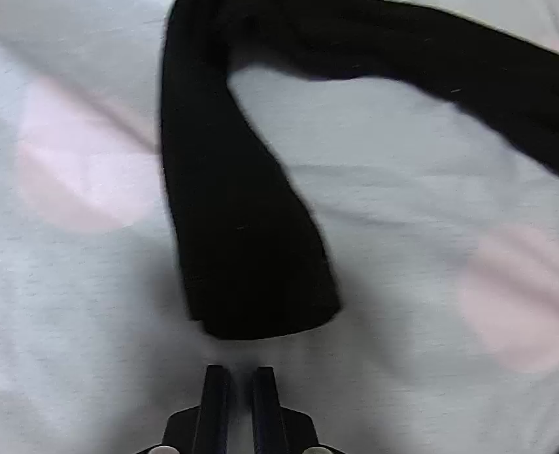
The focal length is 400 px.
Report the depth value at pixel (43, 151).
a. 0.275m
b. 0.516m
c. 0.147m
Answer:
c
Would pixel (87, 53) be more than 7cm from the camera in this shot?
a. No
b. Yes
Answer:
b
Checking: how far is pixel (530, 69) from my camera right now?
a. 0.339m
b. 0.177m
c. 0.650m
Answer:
b
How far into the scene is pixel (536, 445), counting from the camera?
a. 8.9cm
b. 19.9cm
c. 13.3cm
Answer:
c
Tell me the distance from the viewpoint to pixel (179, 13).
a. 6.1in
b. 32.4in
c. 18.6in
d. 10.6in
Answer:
a
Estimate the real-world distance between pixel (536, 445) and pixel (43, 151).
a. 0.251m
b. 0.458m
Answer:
a
